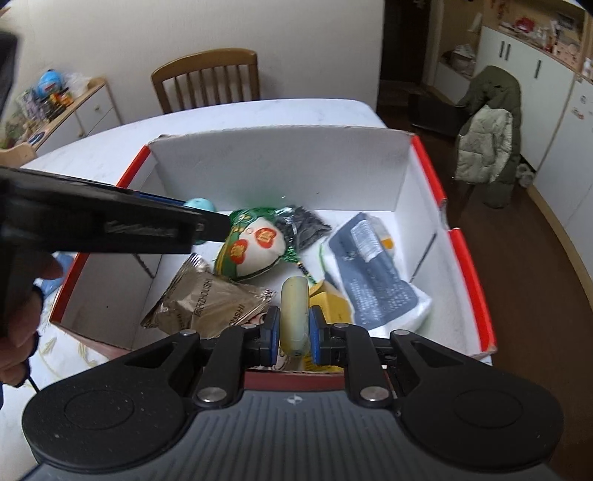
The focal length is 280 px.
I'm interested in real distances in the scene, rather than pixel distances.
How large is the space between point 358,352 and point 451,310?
123 mm

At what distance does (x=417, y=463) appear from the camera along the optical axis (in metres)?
0.033

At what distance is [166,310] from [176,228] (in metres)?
0.131

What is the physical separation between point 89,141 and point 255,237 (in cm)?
61.3

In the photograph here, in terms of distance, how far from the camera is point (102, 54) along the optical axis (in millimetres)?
790

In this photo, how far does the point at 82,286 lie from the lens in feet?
0.534

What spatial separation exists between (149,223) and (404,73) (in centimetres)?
311.9

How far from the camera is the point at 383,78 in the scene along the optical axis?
7.736 ft

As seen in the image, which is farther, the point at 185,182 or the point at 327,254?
the point at 185,182

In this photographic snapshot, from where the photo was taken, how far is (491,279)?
1.057m

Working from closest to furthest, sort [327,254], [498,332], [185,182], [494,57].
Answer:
[327,254] → [185,182] → [498,332] → [494,57]

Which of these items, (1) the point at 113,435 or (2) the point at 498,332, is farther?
(2) the point at 498,332

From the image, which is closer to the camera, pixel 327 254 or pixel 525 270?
pixel 327 254

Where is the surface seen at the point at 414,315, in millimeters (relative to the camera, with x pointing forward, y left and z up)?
(181, -86, -48)

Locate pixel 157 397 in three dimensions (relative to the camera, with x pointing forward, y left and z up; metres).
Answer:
(0.050, 0.030, -0.034)

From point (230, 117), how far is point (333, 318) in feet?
1.470

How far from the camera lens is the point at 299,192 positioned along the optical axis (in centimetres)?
30.0

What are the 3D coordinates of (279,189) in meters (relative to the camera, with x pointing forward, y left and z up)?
(0.298, 0.016, 0.063)

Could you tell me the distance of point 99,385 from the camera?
49 millimetres

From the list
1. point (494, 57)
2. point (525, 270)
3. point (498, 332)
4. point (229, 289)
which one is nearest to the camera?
point (229, 289)

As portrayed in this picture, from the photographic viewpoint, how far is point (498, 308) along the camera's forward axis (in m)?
0.967

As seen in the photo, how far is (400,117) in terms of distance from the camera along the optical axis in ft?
6.522

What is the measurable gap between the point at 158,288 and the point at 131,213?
20.4 cm
